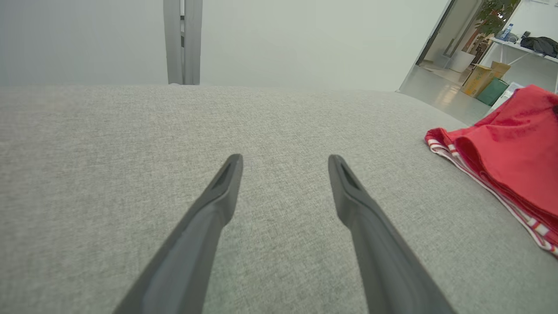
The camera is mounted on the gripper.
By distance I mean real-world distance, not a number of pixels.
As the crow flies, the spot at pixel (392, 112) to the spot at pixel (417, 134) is 0.068 m.
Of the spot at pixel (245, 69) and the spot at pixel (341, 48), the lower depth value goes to the spot at pixel (245, 69).
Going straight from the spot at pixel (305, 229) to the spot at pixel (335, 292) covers 0.036 m.
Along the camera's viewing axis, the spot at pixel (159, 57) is 0.477 m out.
